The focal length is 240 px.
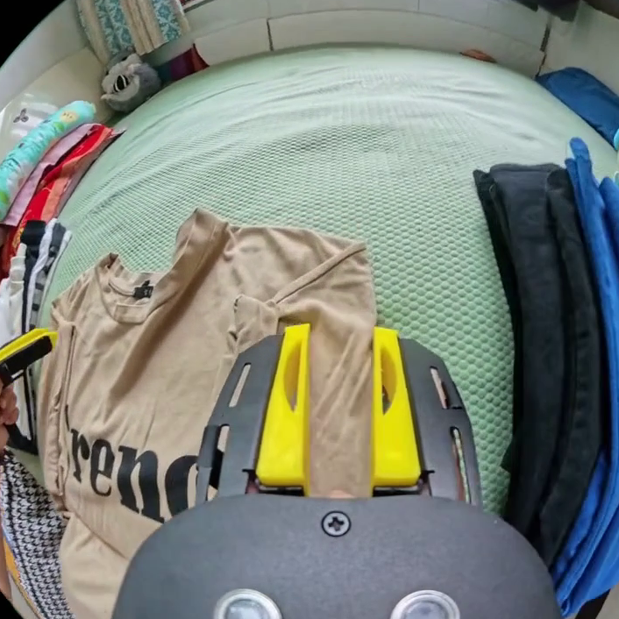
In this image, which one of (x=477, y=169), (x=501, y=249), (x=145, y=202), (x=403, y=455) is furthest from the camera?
(x=145, y=202)

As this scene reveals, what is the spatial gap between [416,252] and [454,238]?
39 millimetres

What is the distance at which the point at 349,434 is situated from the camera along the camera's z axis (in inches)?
5.44

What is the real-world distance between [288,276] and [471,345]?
14.5cm

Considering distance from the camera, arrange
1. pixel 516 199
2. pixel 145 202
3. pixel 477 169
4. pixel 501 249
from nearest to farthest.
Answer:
1. pixel 516 199
2. pixel 501 249
3. pixel 477 169
4. pixel 145 202

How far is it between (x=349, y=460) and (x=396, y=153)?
30.3cm

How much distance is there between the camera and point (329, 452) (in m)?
0.136

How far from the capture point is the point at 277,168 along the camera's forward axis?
0.260 meters

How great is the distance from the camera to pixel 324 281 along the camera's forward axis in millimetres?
181

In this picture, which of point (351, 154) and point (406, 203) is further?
point (351, 154)

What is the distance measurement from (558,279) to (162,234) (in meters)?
0.353

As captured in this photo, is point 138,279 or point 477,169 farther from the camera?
point 138,279

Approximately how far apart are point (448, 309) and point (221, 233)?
199mm

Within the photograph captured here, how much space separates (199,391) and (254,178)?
0.752 feet

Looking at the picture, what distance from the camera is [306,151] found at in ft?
0.884

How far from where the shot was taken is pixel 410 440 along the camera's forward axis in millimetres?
61

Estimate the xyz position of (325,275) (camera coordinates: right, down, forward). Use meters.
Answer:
(0.012, -0.025, 0.182)

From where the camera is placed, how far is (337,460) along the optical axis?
133 millimetres

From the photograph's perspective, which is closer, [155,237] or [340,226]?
[340,226]

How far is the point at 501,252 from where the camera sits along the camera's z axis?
15.7 centimetres

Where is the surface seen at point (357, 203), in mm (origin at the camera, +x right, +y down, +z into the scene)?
(41, -98, 212)

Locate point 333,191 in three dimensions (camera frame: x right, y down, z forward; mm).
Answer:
(21, -115, 226)

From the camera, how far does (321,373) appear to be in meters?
0.157
